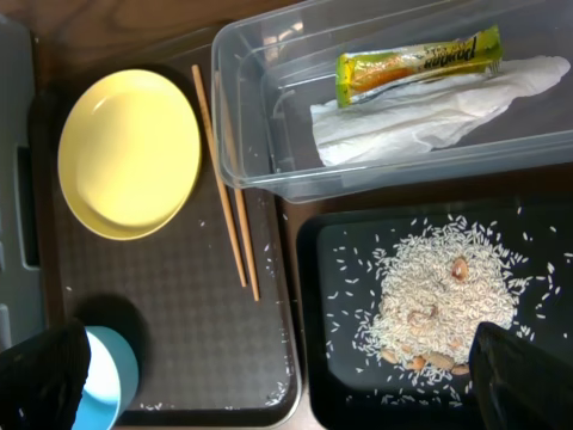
**Estimate the distance between the camera and point (75, 45). Report lengths in m.**
Depth: 0.466 m.

**Which of point (387, 286) or point (204, 259) is the shorter distance from the camera?**
Point (387, 286), it seems.

**checking depth order, point (62, 92) or point (338, 57) nearer the camera?**
Point (338, 57) is in front.

**Estimate how far from the lens point (482, 280) is. Report lengths in m.**
It's 0.328 m away.

**Compute the depth of point (457, 255) in camera coordinates. Report lengths in m.**
About 0.335 m from the camera.

**Find the real distance, not the image one, between point (457, 255) and point (338, 57). Report lengths in m.**
Just about 0.201 m.

**Based on this photo, what's the distance between point (75, 45) and point (62, 92) in m?**
Just about 0.060 m.

